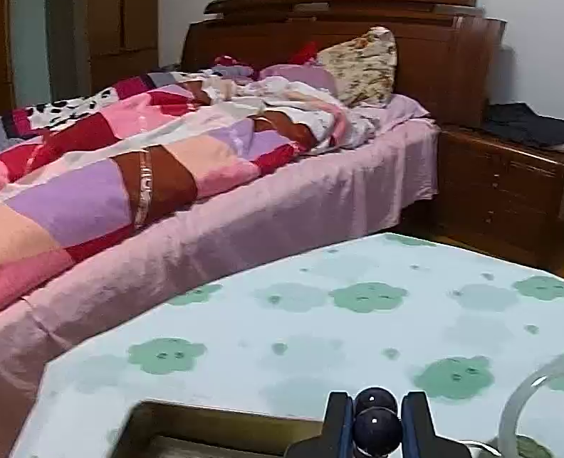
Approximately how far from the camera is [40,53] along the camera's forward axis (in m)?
3.21

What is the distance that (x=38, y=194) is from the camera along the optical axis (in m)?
0.81

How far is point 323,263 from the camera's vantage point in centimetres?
44.9

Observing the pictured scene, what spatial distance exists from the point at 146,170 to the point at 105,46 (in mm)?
2578

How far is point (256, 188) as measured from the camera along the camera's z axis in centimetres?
110.3

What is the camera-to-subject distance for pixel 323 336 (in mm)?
356

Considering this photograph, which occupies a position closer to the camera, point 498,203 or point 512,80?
point 498,203

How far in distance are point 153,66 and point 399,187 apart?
2.70 meters

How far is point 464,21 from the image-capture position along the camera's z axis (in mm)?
1529

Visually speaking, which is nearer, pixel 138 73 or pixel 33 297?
pixel 33 297

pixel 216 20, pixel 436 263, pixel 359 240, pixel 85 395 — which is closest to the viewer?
pixel 85 395

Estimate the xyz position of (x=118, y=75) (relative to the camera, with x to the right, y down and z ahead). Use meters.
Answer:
(-1.301, -1.206, 3.103)

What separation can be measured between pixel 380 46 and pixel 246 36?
94.6 cm

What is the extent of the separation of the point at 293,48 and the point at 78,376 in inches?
80.94

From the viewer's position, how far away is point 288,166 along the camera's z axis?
1.22m

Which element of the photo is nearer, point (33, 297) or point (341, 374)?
point (341, 374)

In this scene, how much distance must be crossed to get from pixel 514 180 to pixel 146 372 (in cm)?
146.3

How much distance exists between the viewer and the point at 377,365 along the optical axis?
1.055 ft

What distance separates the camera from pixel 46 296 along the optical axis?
0.72 meters

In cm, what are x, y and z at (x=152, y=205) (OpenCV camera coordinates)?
(-28.3, -5.5, 92.3)

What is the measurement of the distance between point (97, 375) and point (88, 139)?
3.022ft

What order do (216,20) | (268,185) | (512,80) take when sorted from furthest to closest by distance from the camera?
1. (216,20)
2. (512,80)
3. (268,185)

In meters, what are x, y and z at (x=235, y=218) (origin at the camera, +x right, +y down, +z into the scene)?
(-0.108, -0.025, 1.008)
